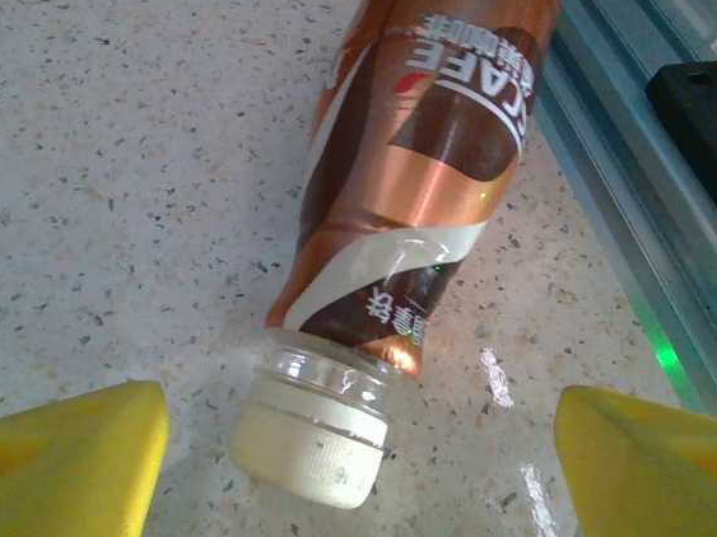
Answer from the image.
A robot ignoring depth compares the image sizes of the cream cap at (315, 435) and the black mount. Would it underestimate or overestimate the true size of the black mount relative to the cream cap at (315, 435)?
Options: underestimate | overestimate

underestimate

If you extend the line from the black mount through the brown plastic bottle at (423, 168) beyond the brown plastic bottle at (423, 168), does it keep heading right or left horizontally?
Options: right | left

left

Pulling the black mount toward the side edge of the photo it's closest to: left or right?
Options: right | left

right

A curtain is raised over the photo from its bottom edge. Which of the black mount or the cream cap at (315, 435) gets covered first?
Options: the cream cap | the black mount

the cream cap

